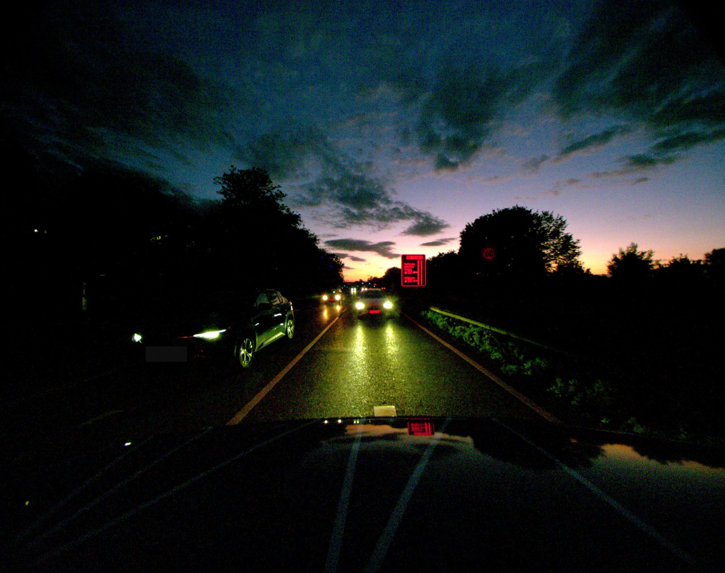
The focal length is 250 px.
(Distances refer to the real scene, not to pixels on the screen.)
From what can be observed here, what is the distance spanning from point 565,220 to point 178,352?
36.7 m

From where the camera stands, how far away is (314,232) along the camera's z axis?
203ft

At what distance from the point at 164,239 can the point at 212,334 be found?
164 feet

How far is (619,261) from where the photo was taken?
29561 millimetres

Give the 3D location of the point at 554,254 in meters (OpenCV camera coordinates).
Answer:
(20.27, -3.74, 27.07)

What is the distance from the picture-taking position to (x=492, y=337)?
612 centimetres

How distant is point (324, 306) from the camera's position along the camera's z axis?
76.2 ft

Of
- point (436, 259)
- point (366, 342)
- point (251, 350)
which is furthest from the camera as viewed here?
point (436, 259)

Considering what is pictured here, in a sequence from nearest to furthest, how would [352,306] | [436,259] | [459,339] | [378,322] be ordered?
[459,339], [378,322], [352,306], [436,259]

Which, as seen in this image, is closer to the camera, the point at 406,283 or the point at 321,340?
the point at 321,340

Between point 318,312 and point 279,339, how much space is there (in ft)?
34.7

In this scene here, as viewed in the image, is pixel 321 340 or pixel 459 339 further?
pixel 321 340

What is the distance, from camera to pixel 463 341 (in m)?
6.88

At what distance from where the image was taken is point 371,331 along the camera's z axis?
971cm

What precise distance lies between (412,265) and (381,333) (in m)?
18.0

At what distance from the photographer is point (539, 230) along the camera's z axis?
1117 inches

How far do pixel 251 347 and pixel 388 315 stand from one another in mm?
8638

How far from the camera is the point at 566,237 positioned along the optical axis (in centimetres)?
2874

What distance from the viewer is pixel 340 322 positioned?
485 inches

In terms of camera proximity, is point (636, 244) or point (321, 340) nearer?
point (321, 340)

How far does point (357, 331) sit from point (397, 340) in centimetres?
230

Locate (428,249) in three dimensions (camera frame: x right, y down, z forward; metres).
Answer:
(6.50, -4.03, 25.83)

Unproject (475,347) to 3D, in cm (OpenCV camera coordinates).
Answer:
(255, 133, 583)
